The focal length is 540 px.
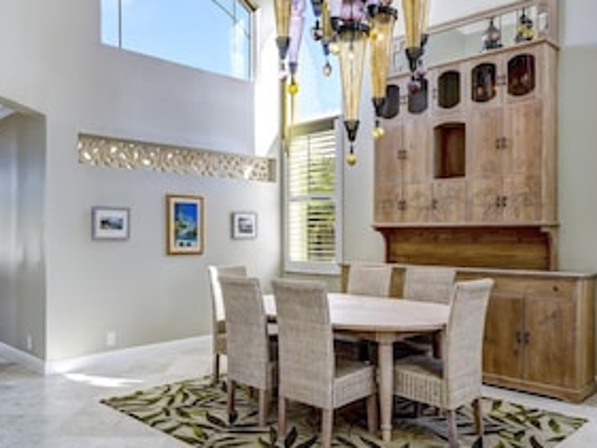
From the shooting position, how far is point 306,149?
269 inches

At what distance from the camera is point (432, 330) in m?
3.16

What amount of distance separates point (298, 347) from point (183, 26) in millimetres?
4367

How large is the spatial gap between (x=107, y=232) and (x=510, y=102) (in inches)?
152

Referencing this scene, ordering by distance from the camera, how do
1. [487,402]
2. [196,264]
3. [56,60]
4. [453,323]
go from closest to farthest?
[453,323] → [487,402] → [56,60] → [196,264]

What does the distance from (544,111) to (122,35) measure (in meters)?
4.05

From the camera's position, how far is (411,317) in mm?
3471

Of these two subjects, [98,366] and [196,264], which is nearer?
[98,366]

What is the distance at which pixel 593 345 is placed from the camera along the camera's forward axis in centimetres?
448

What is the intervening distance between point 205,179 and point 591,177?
3.78 meters

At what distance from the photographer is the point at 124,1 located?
557cm

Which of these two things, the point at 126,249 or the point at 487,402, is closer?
the point at 487,402

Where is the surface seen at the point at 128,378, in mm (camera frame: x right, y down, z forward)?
(-1543, 1398, 4700)

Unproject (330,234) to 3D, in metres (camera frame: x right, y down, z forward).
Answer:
(0.35, 0.14, 6.56)

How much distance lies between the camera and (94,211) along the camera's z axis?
5148 mm

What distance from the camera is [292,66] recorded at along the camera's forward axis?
3.18 meters

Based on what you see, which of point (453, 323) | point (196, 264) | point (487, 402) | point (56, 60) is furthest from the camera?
point (196, 264)

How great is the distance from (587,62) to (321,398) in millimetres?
3527

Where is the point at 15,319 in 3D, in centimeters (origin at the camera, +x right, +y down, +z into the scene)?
(-292, 99, 533)

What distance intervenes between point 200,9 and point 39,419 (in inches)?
187

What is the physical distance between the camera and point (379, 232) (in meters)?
5.91

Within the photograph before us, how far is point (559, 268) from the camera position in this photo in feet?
15.4
